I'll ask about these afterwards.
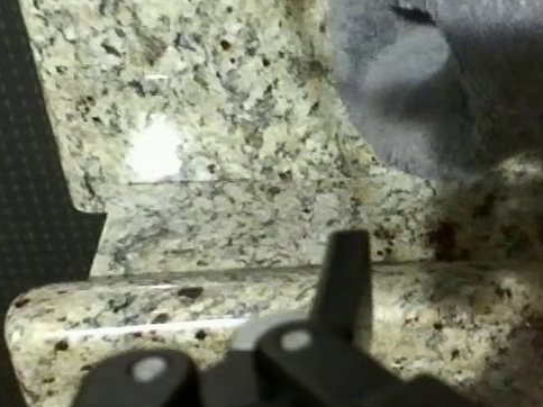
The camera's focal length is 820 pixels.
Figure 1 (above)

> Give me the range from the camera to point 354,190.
45.3 centimeters
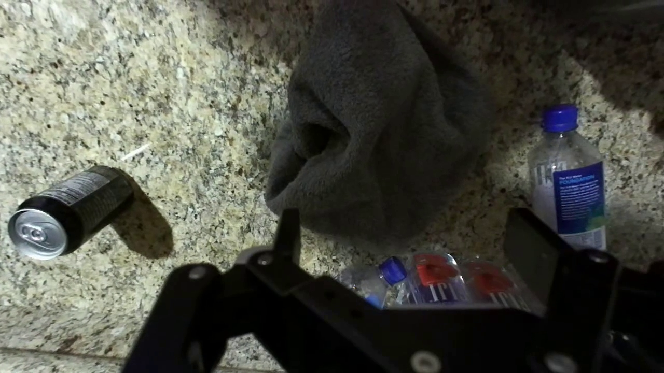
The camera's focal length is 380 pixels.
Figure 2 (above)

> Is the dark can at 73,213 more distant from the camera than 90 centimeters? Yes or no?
no
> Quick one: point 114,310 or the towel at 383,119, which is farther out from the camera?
point 114,310
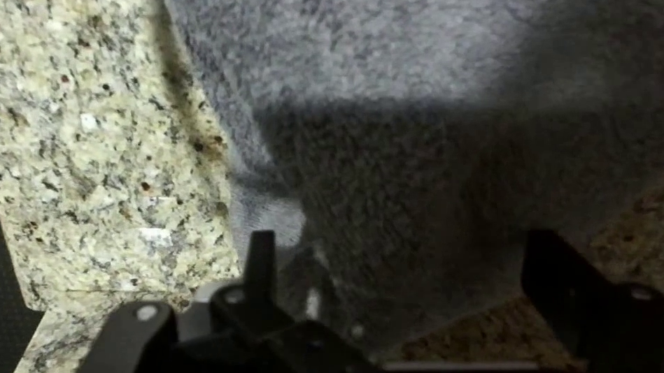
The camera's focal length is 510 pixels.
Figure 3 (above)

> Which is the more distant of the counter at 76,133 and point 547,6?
the counter at 76,133
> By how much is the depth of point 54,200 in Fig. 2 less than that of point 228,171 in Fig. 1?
10.2 centimeters
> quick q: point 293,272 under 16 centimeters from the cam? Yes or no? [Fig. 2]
yes
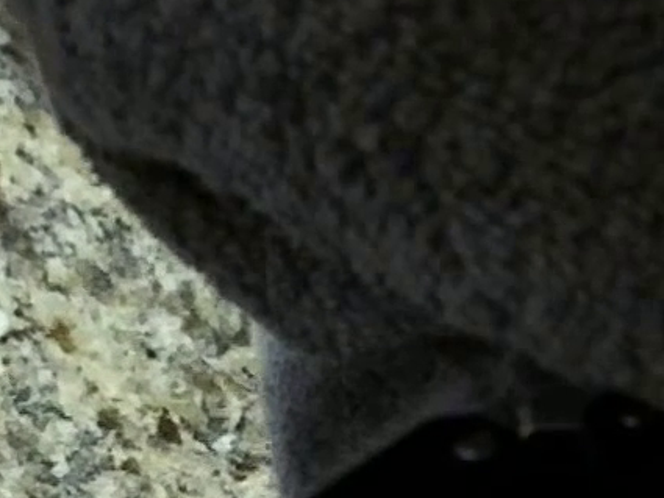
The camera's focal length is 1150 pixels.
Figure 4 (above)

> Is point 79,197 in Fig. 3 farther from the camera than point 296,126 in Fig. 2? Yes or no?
no
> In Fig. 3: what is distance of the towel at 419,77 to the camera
12.8 centimeters
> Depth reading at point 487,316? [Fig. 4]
13.3 centimeters
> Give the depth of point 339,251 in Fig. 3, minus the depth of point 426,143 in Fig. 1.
-22.2 centimeters
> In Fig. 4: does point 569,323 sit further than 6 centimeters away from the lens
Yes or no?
yes
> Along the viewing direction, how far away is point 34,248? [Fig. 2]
36.6 centimeters
